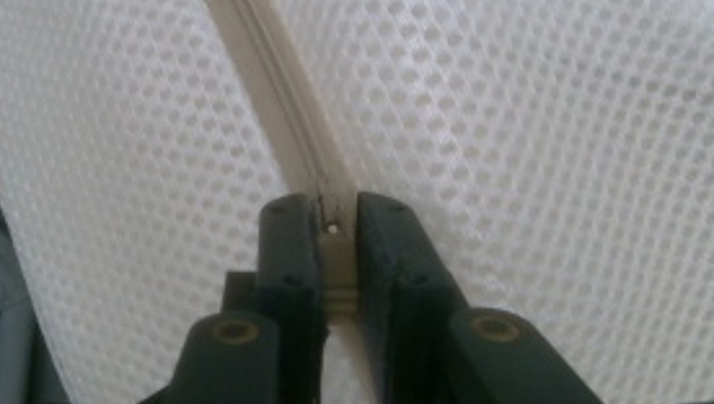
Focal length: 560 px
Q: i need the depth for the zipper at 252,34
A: 0.127 meters
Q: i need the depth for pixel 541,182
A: 0.141 meters
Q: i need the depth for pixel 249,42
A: 0.125 meters
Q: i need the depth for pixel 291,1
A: 0.133 meters
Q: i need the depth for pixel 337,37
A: 0.131 meters
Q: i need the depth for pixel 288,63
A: 0.128 meters
